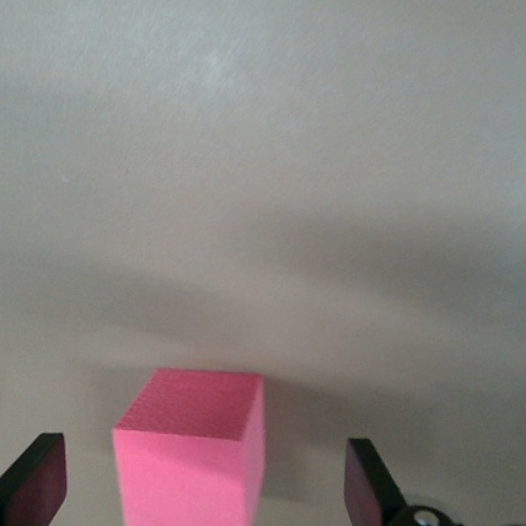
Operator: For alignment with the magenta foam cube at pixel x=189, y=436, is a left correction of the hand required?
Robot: Yes
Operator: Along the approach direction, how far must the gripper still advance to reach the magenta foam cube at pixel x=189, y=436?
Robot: 4.3 cm
